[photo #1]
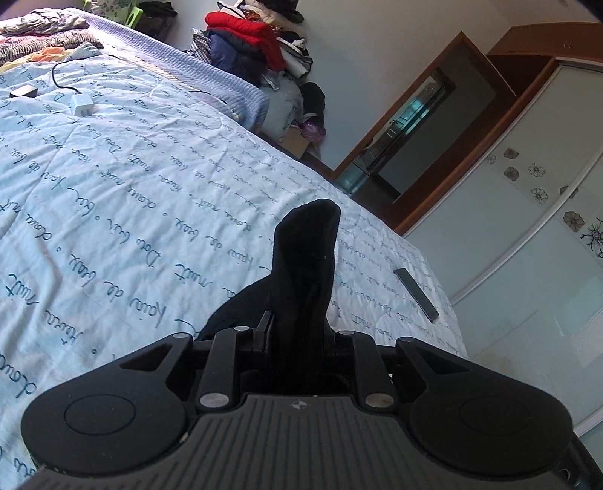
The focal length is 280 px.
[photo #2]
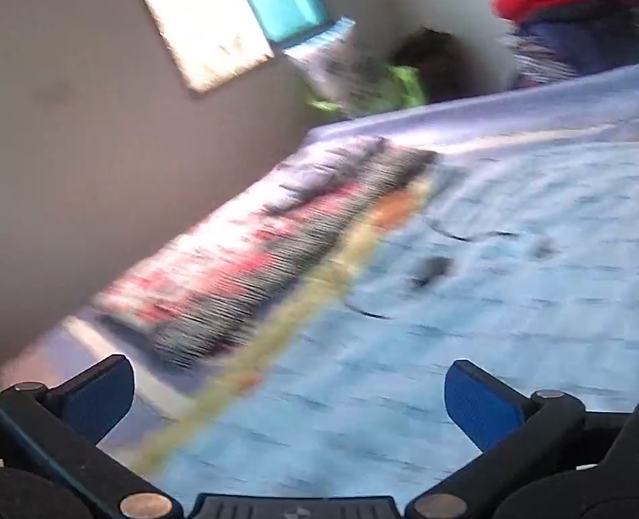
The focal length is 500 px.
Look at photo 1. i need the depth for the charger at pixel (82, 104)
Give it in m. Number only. 0.33
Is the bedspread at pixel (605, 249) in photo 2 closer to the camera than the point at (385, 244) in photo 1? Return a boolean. True
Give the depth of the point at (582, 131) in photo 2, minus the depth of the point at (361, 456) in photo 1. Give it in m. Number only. 1.01
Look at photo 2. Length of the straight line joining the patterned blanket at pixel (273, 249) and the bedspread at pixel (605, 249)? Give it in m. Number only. 0.76
